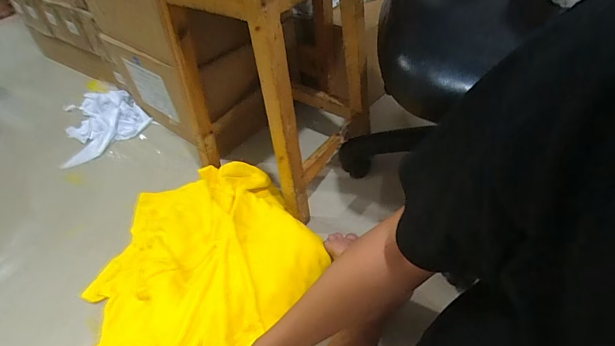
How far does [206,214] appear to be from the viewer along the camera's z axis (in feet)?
2.383

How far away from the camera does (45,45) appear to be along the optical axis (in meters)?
1.338

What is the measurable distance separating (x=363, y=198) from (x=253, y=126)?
1.144 feet

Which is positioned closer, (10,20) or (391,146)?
(391,146)

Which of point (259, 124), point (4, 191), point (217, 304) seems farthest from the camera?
point (4, 191)

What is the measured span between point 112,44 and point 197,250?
2.088 feet

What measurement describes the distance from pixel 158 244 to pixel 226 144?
0.368 metres

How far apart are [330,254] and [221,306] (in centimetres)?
21.2

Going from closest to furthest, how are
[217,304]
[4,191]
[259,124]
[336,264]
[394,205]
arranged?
[336,264] < [217,304] < [394,205] < [259,124] < [4,191]

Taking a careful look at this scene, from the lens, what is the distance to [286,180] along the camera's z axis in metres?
0.704

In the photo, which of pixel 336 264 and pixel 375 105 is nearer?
pixel 336 264

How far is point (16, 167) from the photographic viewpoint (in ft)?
4.390

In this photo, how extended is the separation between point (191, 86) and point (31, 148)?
3.304 feet

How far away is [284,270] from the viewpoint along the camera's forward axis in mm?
647

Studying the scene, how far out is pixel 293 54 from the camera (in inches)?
44.84

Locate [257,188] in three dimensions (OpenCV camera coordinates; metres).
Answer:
(-0.110, 0.035, 0.810)

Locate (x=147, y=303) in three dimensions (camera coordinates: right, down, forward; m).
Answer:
(-0.267, 0.218, 0.609)

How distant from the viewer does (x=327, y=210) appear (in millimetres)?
816

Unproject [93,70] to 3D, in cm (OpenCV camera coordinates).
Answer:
(-75.6, -36.2, 129.2)

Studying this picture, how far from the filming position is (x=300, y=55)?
114.6cm

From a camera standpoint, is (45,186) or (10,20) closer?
(45,186)

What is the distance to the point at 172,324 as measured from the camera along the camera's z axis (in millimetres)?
569

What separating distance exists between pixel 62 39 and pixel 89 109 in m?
0.302
